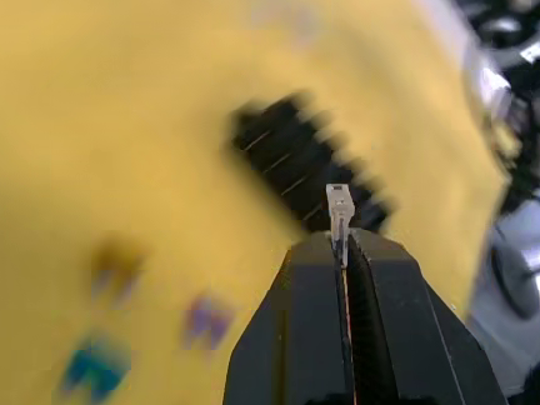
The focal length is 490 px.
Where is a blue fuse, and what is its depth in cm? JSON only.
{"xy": [98, 366], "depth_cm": 17.3}
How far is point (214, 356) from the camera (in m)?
0.204
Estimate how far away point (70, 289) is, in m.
0.178
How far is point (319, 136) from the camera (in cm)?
27.5
